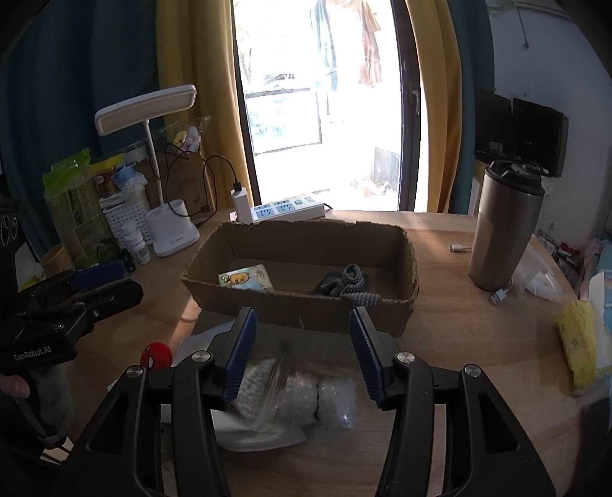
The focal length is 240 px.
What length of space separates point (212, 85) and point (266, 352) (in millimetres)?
597

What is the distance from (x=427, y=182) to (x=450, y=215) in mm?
470

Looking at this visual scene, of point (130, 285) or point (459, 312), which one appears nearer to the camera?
point (130, 285)

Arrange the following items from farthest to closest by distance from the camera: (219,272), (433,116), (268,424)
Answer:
(433,116) → (219,272) → (268,424)

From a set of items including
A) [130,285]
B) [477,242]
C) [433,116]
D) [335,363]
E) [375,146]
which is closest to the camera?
[130,285]

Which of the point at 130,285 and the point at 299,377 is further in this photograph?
the point at 299,377

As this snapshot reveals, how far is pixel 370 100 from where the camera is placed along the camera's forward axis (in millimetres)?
1002

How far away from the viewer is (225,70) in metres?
0.427

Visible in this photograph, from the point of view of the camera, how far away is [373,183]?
1.264 meters

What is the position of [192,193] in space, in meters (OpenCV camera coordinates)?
(-0.256, -0.133, 0.501)

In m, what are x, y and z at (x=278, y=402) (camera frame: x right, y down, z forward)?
(-0.019, 0.128, 0.168)

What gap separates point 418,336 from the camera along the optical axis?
22.5 cm

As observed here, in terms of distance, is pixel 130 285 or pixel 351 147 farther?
pixel 351 147

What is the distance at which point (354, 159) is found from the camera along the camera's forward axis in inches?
47.33

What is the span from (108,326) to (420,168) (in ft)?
4.483

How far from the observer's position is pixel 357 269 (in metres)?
0.230

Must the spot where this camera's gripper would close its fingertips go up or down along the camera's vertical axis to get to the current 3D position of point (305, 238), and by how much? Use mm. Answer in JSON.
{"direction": "up", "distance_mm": 53}

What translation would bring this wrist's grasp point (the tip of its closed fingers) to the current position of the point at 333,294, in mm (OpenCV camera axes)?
(30, 8, 100)

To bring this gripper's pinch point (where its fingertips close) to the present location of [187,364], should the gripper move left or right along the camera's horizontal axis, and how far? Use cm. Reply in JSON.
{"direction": "left", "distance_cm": 4.1}

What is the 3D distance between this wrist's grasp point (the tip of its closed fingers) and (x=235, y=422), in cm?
11.4

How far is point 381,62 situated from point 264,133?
746mm

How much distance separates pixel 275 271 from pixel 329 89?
1.108 metres

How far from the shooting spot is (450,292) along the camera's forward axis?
0.265m

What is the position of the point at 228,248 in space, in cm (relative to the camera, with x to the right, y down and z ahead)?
(-11.4, -0.3, 35.5)

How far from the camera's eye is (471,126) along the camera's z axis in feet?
2.279

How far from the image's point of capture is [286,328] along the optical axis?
0.261 m

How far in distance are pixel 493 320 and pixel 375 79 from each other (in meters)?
1.217
